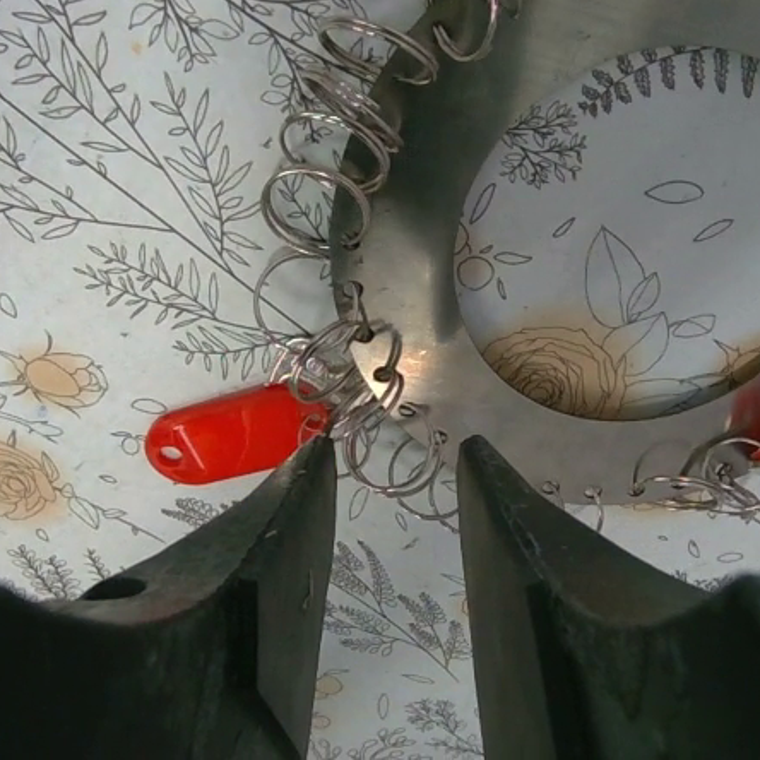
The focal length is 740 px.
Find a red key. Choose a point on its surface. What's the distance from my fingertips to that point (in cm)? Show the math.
Where the fingertips would meet: at (394, 448), depth ≈ 14.9 cm
Red key: at (223, 439), depth ≈ 18.5 cm
Ahead = object depth - fingertip depth = 18.5 - 14.9 = 3.6 cm
Right of the fingertips ≈ -4.3 cm
Down from the fingertips ≈ 0.2 cm
Straight-line distance = √(ahead² + right² + down²) = √(3.6² + (-4.3)² + 0.2²) = 5.6 cm
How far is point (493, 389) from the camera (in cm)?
18.1
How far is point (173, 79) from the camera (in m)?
0.144
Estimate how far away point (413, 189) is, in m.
0.154
